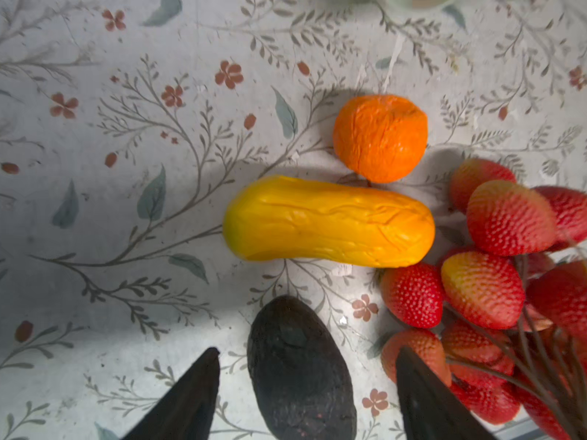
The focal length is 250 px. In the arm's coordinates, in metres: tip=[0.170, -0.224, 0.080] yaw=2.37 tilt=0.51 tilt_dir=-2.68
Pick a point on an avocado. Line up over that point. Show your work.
Avocado: at (298, 370)
Spot straight below the gripper: (297, 341)
Offset right in the picture ≈ 0.000 m
Offset up in the picture ≈ -0.011 m
Picture right, in the arm's axes = (cos(yaw), sin(yaw)) = (cos(2.37), sin(2.37)) = (-0.717, 0.697)
Picture up, in the arm's axes = (-sin(yaw), cos(yaw)) = (-0.697, -0.717)
Move = offset right * picture right + offset up * picture up = 0.000 * (-0.717, 0.697) + (-0.011) * (-0.697, -0.717) = (0.008, 0.008) m
Target = tip + move = (0.170, -0.224) + (0.008, 0.008) = (0.178, -0.216) m
Length of the move = sqrt(0.008^2 + 0.008^2) = 0.011 m
Lined up before moving (within 0.02 m)? 0.011 < 0.02, so yes
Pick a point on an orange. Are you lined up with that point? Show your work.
Orange: at (381, 129)
Spot straight below the gripper: (297, 341)
Offset right in the picture ≈ 0.043 m
Offset up in the picture ≈ 0.093 m
Picture right, in the arm's axes = (cos(yaw), sin(yaw)) = (cos(2.37), sin(2.37)) = (-0.717, 0.697)
Picture up, in the arm's axes = (-sin(yaw), cos(yaw)) = (-0.697, -0.717)
Move = offset right * picture right + offset up * picture up = 0.043 * (-0.717, 0.697) + 0.093 * (-0.697, -0.717) = (-0.096, -0.037) m
Target = tip + move = (0.170, -0.224) + (-0.096, -0.037) = (0.074, -0.261) m
Length of the move = sqrt((-0.096)^2 + (-0.037)^2) = 0.103 m
Lined up (within 0.02 m)? 0.103 >= 0.02, so no
